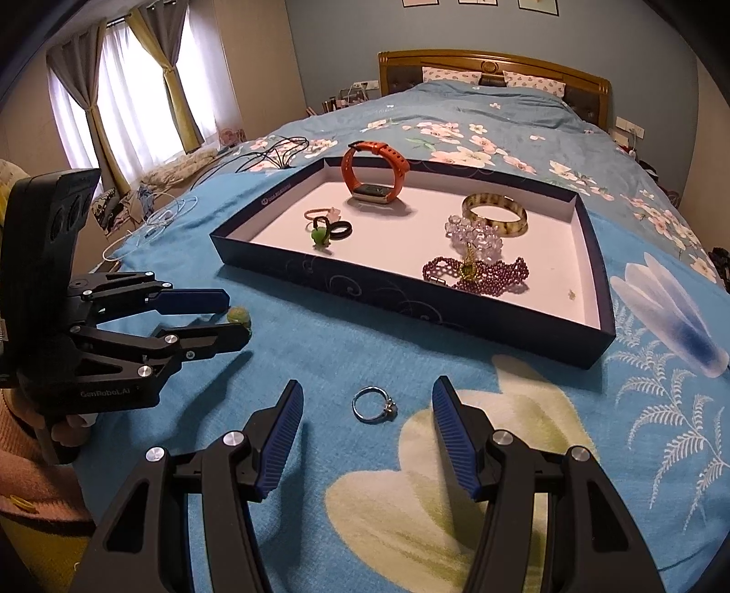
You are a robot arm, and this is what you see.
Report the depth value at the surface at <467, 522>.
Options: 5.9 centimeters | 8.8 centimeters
8.8 centimeters
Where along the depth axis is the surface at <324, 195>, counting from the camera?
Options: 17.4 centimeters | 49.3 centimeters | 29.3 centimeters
29.3 centimeters
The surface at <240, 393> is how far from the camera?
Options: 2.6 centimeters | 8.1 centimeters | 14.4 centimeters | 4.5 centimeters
14.4 centimeters
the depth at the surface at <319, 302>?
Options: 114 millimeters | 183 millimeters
183 millimeters
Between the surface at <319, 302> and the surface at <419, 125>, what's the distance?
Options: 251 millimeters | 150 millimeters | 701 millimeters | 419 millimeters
701 millimeters
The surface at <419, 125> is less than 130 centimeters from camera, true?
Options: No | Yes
Yes
